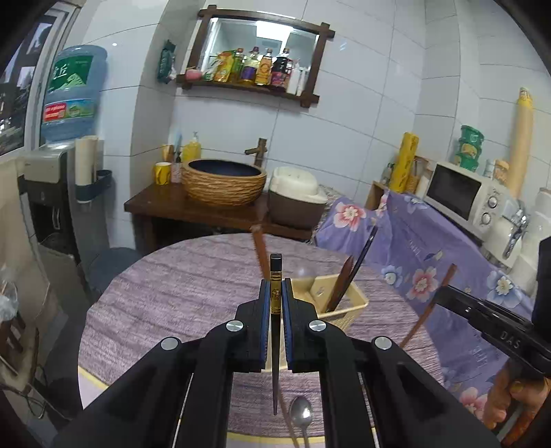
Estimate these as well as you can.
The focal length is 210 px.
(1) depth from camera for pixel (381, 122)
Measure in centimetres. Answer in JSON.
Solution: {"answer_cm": 107.0}
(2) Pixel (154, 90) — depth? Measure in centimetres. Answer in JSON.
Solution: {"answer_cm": 66.9}
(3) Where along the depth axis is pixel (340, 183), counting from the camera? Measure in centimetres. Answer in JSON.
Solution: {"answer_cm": 124.5}
